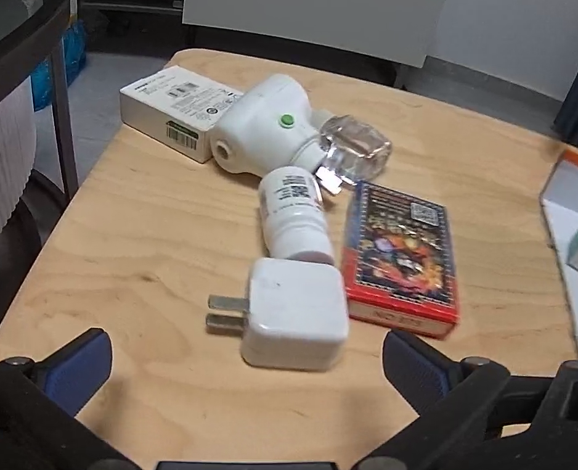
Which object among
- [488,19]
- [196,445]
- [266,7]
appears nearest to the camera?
[196,445]

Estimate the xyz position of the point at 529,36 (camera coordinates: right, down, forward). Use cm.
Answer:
(89.8, -71.4, 141.0)

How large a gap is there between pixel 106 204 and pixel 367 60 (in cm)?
136.1

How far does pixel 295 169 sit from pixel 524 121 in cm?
156.1

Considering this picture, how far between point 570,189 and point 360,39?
832 mm

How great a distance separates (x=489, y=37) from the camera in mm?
1443

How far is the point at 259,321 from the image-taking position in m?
0.18

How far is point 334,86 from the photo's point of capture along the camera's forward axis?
42.3 centimetres

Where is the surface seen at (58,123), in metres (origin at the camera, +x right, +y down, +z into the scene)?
(-0.319, -0.157, 0.572)

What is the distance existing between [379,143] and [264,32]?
84.3cm

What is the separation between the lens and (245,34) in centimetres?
137.2

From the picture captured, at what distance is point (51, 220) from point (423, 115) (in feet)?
2.04

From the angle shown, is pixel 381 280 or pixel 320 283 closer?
pixel 320 283

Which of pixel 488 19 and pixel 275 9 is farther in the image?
pixel 488 19

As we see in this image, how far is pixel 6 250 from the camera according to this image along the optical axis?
0.57 m

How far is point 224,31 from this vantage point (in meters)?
1.36

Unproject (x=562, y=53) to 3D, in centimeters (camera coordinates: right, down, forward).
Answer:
(105.3, -67.2, 142.5)

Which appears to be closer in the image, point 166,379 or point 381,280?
point 166,379

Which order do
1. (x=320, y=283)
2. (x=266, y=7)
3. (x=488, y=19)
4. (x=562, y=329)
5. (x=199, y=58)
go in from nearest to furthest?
(x=320, y=283)
(x=562, y=329)
(x=199, y=58)
(x=266, y=7)
(x=488, y=19)

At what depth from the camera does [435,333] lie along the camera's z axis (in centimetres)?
22.5

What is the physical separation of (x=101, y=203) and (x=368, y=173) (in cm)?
16.9

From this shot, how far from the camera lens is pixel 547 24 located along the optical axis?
136.1 cm

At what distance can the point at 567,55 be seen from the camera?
142.2 cm
